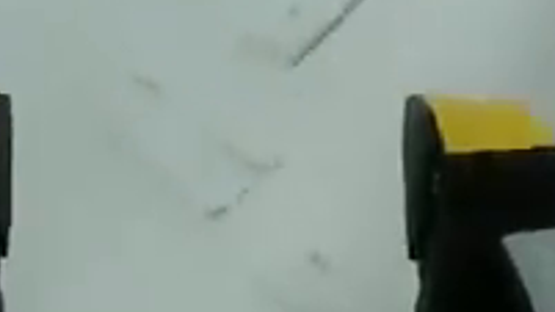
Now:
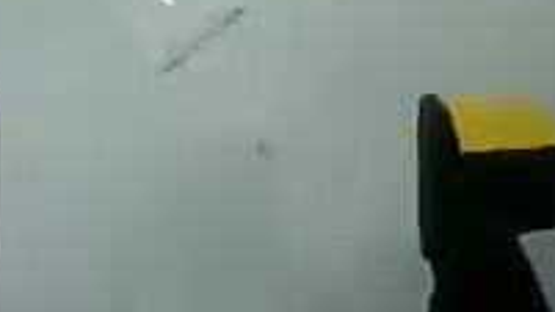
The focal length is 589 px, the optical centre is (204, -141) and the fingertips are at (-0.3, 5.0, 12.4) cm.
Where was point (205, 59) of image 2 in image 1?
[243, 206]
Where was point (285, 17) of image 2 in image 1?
[310, 169]
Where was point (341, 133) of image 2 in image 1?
[366, 240]
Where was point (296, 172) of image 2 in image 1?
[332, 281]
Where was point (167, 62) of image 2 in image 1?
[208, 212]
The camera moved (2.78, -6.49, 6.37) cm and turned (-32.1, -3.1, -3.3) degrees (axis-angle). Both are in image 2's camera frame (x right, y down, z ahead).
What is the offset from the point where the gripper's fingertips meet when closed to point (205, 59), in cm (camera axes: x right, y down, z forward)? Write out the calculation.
Match in image 1: (243, 206)
Lens distortion: too large to triangulate
Estimated depth ≈ 21.3 cm
Right of the camera ≈ 0.1 cm
Down from the camera ≈ 7.5 cm
Offset = (right, down, depth) − fingertips = (0.1, 7.5, 21.3) − (-0.3, 5.0, 12.4) = (0.4, 2.5, 8.9) cm
Would closing now pinch that exact spot? no
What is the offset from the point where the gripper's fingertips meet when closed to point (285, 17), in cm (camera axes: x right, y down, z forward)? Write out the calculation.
Match in image 1: (310, 169)
Lens distortion: too large to triangulate
Estimated depth ≈ 21.3 cm
Right of the camera ≈ 3.1 cm
Down from the camera ≈ 5.9 cm
Offset = (right, down, depth) − fingertips = (3.1, 5.9, 21.3) − (-0.3, 5.0, 12.4) = (3.4, 0.9, 8.9) cm
Would closing now pinch that exact spot? no
